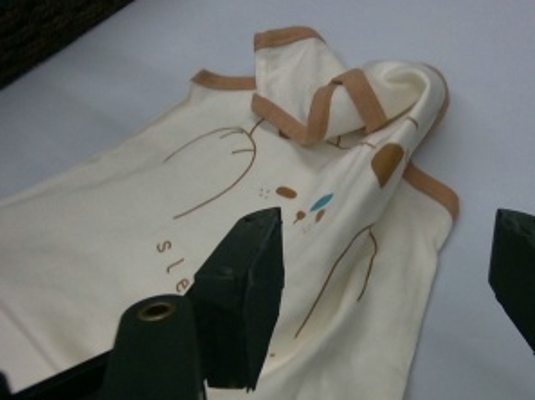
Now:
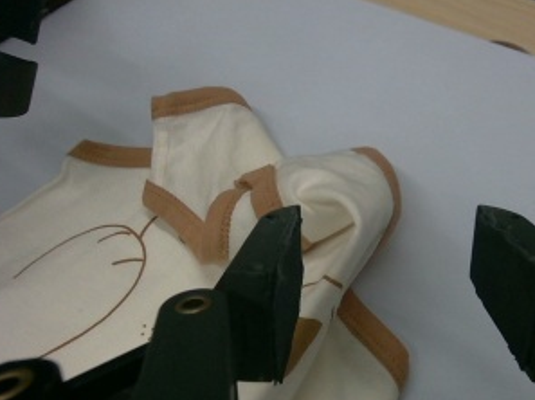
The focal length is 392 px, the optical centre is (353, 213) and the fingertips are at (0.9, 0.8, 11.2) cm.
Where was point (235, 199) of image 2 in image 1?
[330, 90]
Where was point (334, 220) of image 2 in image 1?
[407, 96]
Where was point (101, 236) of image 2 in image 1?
[222, 135]
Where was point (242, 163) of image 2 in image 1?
[326, 78]
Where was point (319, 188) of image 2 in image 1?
[398, 69]
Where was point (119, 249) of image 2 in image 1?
[236, 143]
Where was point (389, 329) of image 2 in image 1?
[444, 184]
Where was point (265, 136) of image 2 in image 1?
[339, 63]
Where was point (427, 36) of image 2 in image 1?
out of view
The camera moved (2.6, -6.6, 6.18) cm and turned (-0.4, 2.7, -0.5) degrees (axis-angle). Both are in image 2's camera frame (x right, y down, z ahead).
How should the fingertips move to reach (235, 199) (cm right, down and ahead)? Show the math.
In image 1: (330, 90)
Lens distortion: small
Without the rotation = (330, 90) rotated by (0.4, -2.7, 0.5) degrees = (312, 86)
Shift in y = 86 - 199 = -113 px
Pixels from centre = 86 - 213 = -127 px
Depth = (focal length * move down - pixels from centre * move ahead) / shift = (392 * (-6.6) - (-127) * 6.18) / (-113) = (-2587.2 - (-784.86)) / (-113) = -1802.34 / (-113) = 15.9 cm
Right of the camera = (x - centre x) * depth / focal length = (235 - 353) * 15.9 / 392 = -4.8 cm
Down from the camera = (y - centre y) * depth / focal length = (199 - 213) * 15.9 / 392 = -0.6 cm
From the fingertips = (right, down, depth) - fingertips = (-4.8, -0.6, 15.9) - (0.9, 0.8, 11.2) = (-5.7, -1.4, 4.7) cm
Between the fingers? no
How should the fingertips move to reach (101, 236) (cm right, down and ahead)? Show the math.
In image 1: (222, 135)
Lens distortion: small
Without the rotation = (222, 135) rotated by (0.4, -2.7, 0.5) degrees = (202, 130)
Shift in y = 130 - 236 = -106 px
Pixels from centre = 130 - 213 = -83 px
Depth = (focal length * move down - pixels from centre * move ahead) / shift = (392 * (-6.6) - (-83) * 6.18) / (-106) = (-2587.2 - (-512.94)) / (-106) = -2074.26 / (-106) = 19.6 cm
Right of the camera = (x - centre x) * depth / focal length = (101 - 353) * 19.6 / 392 = -12.6 cm
Down from the camera = (y - centre y) * depth / focal length = (236 - 213) * 19.6 / 392 = 1.2 cm
From the fingertips = (right, down, depth) - fingertips = (-12.6, 1.2, 19.6) - (0.9, 0.8, 11.2) = (-13.5, 0.4, 8.4) cm
Between the fingers? no
